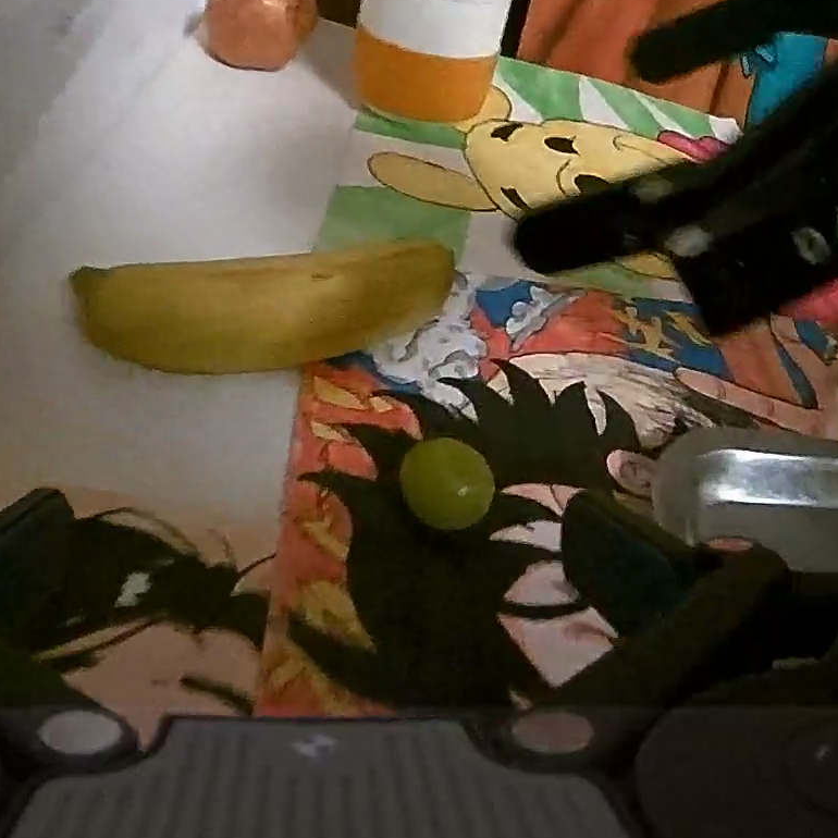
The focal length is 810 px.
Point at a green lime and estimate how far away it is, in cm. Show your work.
Position in the image: (445, 479)
Edges: (401, 484), (495, 484)
Span in the image = 495 - 401 = 94 px
Actual span ≈ 2.7 cm
Distance = focal length * actual span / span in the image = 810 * 2.7 / 94 = 23.3 cm
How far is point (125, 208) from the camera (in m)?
0.331
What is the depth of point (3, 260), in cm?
28.8
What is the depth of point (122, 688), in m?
0.173
